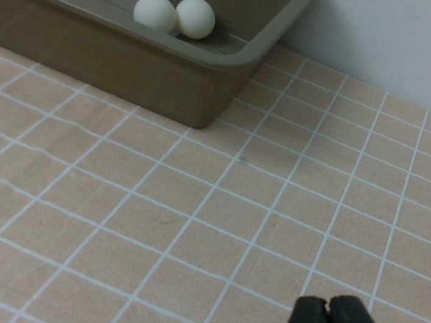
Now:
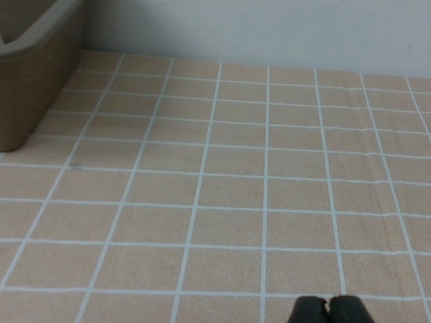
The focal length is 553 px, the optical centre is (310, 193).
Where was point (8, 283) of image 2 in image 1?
[171, 251]
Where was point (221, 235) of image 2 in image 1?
[341, 271]
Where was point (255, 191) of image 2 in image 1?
[381, 238]
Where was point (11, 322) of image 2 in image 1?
[166, 288]
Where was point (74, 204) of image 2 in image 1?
[234, 197]
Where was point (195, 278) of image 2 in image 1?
hidden
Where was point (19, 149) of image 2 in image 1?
[204, 128]
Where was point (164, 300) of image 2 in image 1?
[282, 313]
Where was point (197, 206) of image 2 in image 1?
[329, 234]
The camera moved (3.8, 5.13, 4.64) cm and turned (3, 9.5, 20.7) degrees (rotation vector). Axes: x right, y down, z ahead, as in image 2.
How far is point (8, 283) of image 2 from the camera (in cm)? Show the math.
In image 1: (171, 251)
Lens distortion: small
Corrected for the turn = (171, 251) rotated by (-3, -9.5, -20.7) degrees = (106, 349)
Disparity in x = 106 − 8 = 98 px
Pixels from centre = 106 − 310 = -204 px
Depth = (focal length × move right − pixels from centre × move ahead) ÷ disparity = (553 × 3.8 − (-204) × 4.64) ÷ 98 = (2101.4 − (-946.56)) ÷ 98 = 3047.96 ÷ 98 = 31.1 cm
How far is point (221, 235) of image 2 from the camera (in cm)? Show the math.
In image 1: (341, 271)
Lens distortion: small
Corrected for the turn = (341, 271) rotated by (-3, -9.5, -20.7) degrees = (282, 301)
Disparity in y = 301 − 235 = 66 px
Pixels from centre = 301 − 193 = 108 px
Depth = (focal length × move down − pixels from centre × move ahead) ÷ disparity = (553 × 5.13 − 108 × 4.64) ÷ 66 = (2836.89 − 501.12) ÷ 66 = 2335.77 ÷ 66 = 35.4 cm
